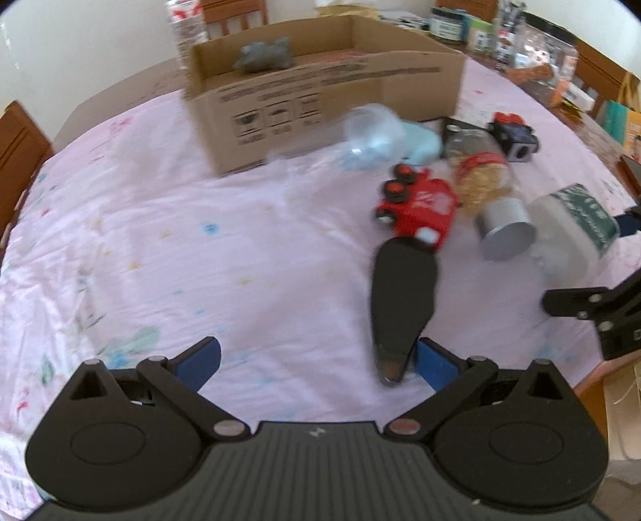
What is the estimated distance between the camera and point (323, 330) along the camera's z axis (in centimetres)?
15.9

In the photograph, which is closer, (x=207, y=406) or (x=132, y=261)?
(x=207, y=406)

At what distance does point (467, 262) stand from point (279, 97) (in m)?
0.17

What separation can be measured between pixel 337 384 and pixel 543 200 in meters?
0.17

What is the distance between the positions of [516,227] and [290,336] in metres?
0.14

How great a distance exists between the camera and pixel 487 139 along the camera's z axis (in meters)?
0.18

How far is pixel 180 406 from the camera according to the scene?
0.07 metres

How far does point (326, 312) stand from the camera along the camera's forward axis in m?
0.16

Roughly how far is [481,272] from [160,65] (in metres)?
0.72

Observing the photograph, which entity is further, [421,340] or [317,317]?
[317,317]

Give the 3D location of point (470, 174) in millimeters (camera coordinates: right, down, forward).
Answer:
(102, -62, 172)

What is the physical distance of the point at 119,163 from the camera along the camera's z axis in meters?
0.26

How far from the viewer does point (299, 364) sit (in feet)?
0.49

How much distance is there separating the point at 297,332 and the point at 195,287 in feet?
0.24

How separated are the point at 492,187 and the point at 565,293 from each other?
7.9 cm

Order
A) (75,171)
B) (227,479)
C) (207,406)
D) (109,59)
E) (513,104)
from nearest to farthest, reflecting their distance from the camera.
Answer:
(227,479)
(207,406)
(75,171)
(513,104)
(109,59)

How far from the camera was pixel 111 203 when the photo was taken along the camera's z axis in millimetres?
224

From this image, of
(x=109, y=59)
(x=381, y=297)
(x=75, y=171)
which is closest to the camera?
(x=381, y=297)

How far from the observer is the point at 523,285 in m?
0.16

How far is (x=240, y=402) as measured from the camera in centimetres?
13.9

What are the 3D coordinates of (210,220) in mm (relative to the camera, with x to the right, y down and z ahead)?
(-77, -35, 206)

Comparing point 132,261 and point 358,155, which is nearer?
point 132,261

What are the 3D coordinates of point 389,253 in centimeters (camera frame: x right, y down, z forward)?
(4.2, -0.9, 16.8)
